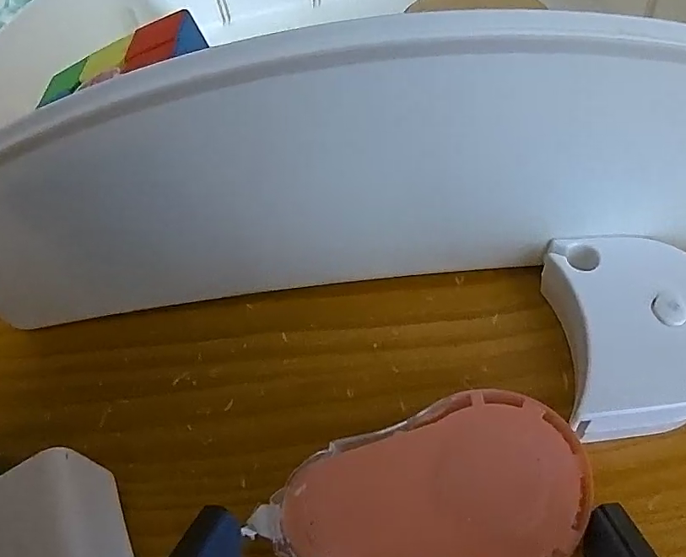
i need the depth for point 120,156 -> 11.0 cm
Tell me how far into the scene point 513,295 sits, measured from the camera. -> 14.8 cm
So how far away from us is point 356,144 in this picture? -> 11.1 cm
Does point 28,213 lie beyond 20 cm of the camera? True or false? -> false
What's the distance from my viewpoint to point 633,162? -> 10.9 cm
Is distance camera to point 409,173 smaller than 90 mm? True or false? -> false
